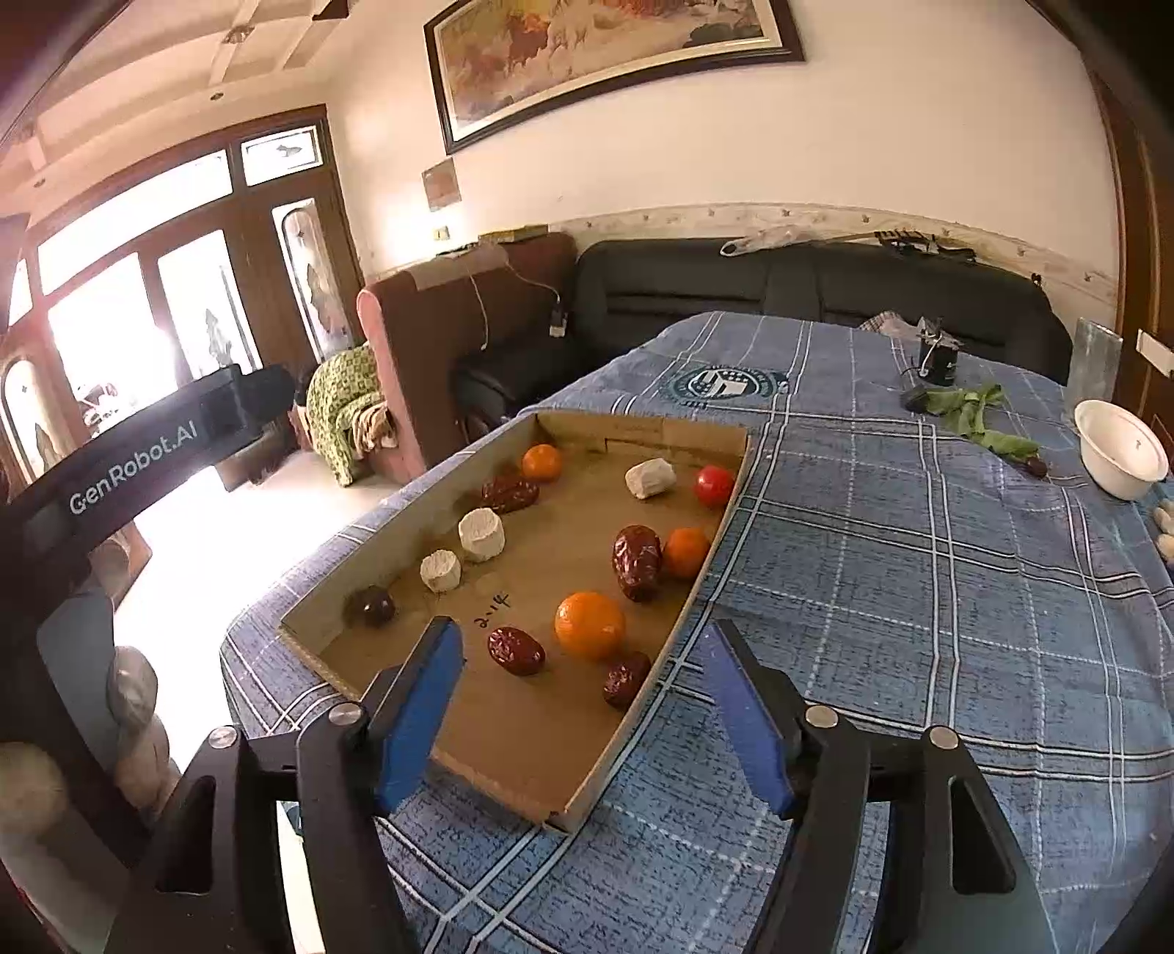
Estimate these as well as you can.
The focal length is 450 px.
Who is nearer to the camera, the wrinkled date located at (637, 562) or the small orange? The wrinkled date.
Which is at less depth: the tomato or the shallow cardboard tray? The shallow cardboard tray.
Give me the depth of the table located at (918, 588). Use millimeters. 222 mm.
what is distance between the small orange located at (541, 462) and the dark plum located at (371, 606)
Use millimeters. 177 mm.
Ranking the dark plum and the red date located at (508, 494) by distance from the camera, which comes out farther? The red date.
If I drew a straight line from the shallow cardboard tray located at (580, 797) to the red date located at (508, 494), how long would it be? Use millimeters. 236 mm.
Longest side of the wrinkled date located at (637, 562) — how long? Use millimeters. 44 mm.
